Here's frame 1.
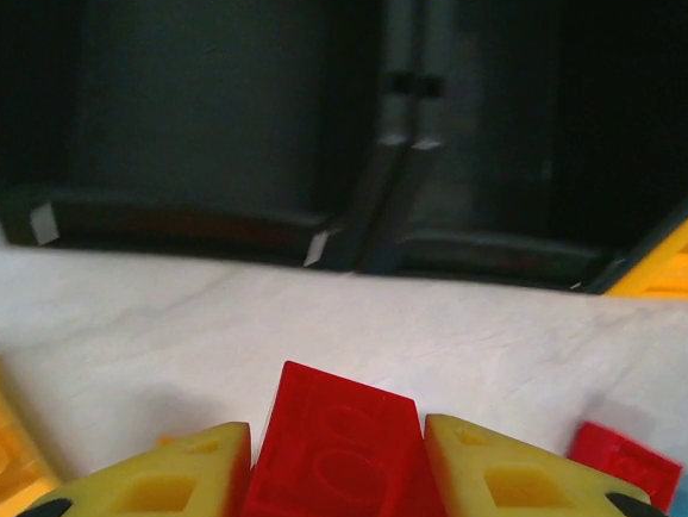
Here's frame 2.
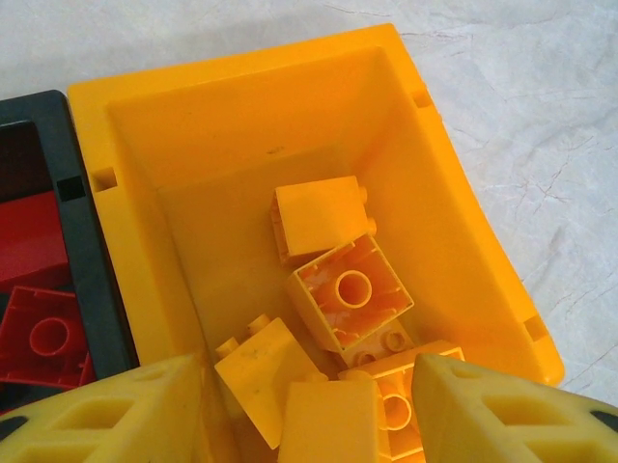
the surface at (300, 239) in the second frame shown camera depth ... 0.164 m
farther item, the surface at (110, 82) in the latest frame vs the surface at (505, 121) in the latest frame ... the surface at (505, 121) in the latest frame
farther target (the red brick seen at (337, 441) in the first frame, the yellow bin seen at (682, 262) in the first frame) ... the yellow bin
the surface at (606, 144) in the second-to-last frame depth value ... 0.216 m
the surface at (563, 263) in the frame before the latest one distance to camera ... 0.198 m
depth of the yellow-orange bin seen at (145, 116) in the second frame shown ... 0.131 m
